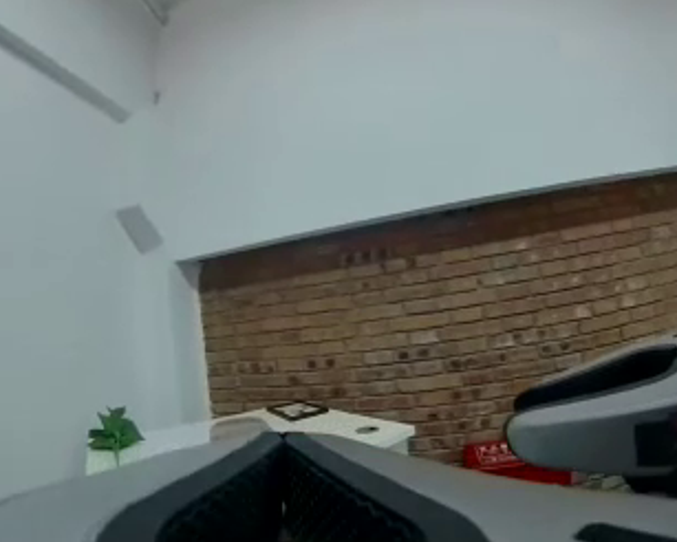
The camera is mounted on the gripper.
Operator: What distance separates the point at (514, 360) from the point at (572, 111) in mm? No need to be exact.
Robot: 1023 millimeters
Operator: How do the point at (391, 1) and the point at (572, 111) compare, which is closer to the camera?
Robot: the point at (572, 111)
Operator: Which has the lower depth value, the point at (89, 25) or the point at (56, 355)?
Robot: the point at (56, 355)
